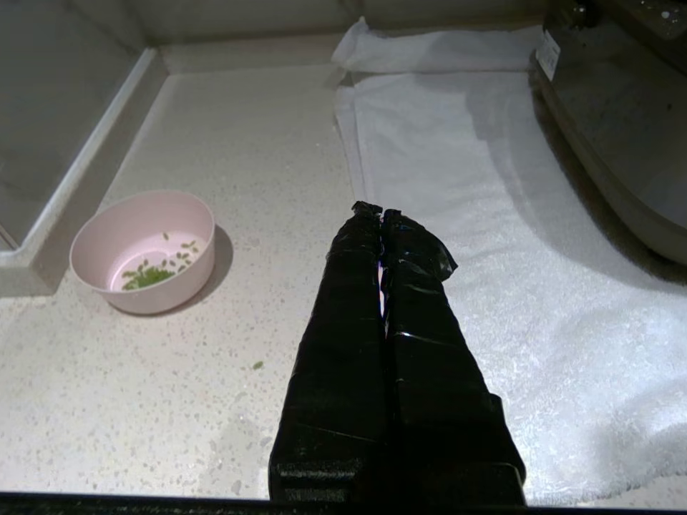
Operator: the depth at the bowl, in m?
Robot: About 0.430 m
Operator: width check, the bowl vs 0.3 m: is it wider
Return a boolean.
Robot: False
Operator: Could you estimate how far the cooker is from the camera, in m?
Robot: About 0.300 m
